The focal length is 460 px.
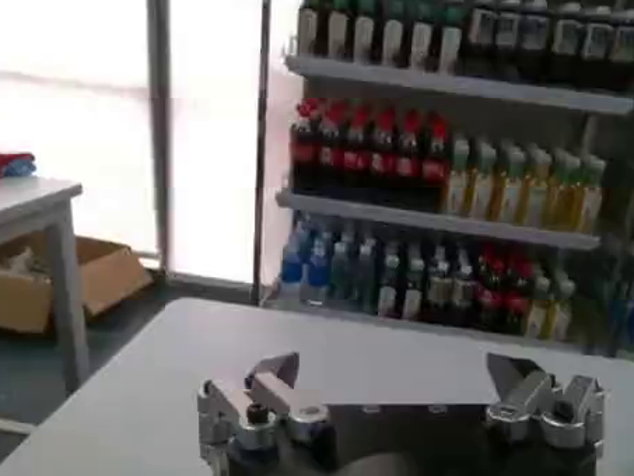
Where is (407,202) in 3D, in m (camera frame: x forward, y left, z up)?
(1.268, -0.255, 0.099)

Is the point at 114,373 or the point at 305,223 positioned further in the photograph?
the point at 305,223

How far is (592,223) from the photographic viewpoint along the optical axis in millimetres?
1174

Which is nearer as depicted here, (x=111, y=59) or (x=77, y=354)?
(x=77, y=354)

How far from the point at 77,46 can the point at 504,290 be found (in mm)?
1926

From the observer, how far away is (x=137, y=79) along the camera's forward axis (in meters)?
2.00

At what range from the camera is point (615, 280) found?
43.25 inches

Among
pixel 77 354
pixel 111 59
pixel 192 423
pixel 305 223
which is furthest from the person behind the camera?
pixel 111 59

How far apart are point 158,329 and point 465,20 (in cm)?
105.7

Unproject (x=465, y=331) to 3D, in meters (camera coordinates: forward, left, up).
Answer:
(1.307, -0.436, -0.272)

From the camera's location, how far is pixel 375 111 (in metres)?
1.39

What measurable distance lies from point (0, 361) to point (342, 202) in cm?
133.6

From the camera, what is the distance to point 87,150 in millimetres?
2149

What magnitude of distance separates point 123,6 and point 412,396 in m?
2.03

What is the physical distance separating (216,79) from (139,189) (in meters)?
0.61

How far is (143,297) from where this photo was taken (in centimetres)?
210.8

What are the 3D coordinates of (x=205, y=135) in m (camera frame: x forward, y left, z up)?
(2.009, 0.461, 0.431)

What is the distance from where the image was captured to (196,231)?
7.044ft

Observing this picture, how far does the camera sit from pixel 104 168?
215.7 cm

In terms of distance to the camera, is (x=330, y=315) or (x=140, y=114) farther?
(x=140, y=114)

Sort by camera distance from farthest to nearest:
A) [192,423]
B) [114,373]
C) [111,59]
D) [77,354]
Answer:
[111,59], [77,354], [114,373], [192,423]

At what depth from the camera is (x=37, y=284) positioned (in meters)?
1.78

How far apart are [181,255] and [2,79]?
1.04m
